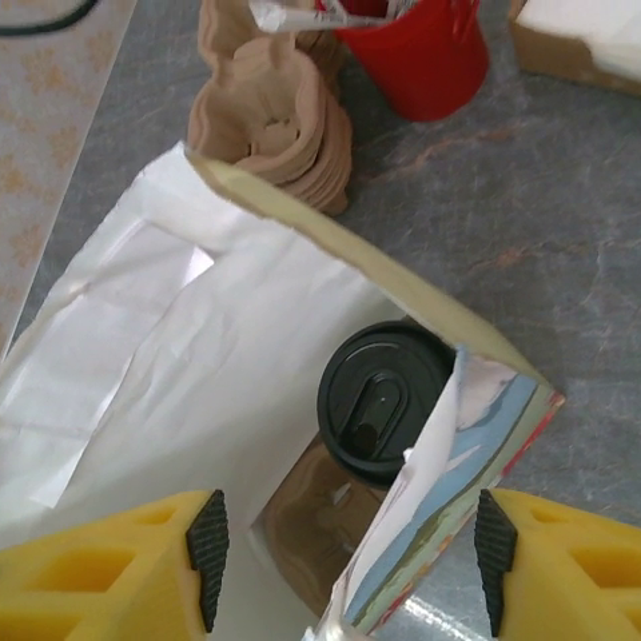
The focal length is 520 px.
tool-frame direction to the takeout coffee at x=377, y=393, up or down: down
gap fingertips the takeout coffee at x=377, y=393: 17.5 centimetres
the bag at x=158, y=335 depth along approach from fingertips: 12.7 centimetres
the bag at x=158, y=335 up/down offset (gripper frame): 3.2 centimetres down
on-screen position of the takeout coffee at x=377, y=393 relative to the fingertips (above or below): above
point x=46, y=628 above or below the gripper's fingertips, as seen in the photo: below
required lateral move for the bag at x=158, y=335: left
